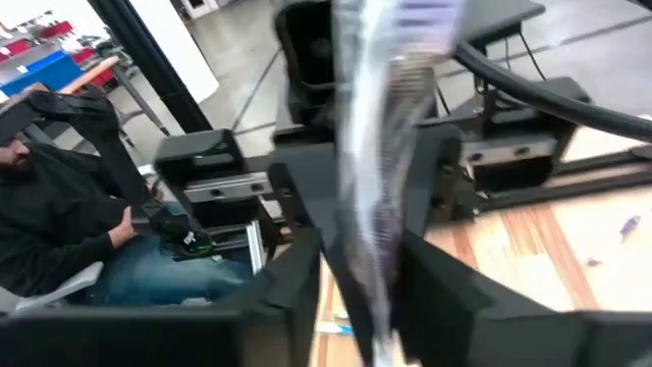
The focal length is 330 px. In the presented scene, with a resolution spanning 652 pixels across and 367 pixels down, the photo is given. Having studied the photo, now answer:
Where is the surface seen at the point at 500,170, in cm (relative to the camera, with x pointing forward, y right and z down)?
(15.9, 8.4, -0.7)

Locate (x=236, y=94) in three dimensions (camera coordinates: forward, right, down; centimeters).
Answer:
(404.1, -109.2, -110.8)

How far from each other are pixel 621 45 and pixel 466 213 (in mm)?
2574

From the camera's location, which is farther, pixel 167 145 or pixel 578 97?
pixel 167 145

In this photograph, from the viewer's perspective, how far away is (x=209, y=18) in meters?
5.543

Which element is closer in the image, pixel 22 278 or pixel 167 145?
pixel 167 145

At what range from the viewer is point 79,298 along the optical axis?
3.875 feet

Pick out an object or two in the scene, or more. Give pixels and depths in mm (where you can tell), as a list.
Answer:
- seated person (71, 214): 1158 mm
- wrapper (382, 153)

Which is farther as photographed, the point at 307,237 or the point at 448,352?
the point at 307,237

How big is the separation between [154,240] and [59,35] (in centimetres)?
448.2

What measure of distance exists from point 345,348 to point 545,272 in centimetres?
32.2

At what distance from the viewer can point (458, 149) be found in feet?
0.402

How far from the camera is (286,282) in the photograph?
0.224 feet

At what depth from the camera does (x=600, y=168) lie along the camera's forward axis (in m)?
0.574

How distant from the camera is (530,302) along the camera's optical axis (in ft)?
0.202

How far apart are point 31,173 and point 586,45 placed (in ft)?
10.811

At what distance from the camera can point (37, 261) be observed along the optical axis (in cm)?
101.3

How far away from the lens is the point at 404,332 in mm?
94
